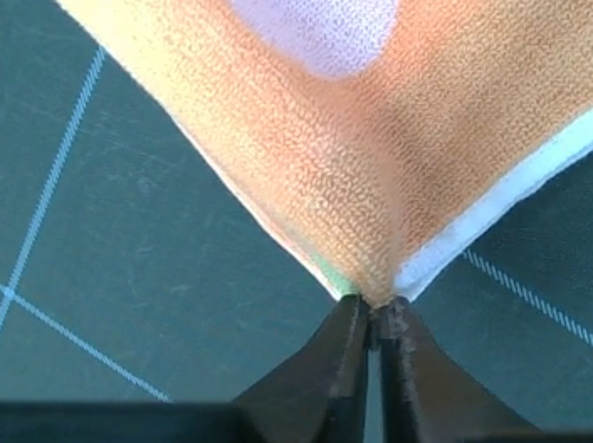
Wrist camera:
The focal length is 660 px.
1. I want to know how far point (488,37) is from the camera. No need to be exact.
about 14 cm
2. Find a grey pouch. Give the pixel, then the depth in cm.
There isn't a grey pouch in this view.
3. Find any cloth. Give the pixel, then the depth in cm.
(348,84), 15 cm
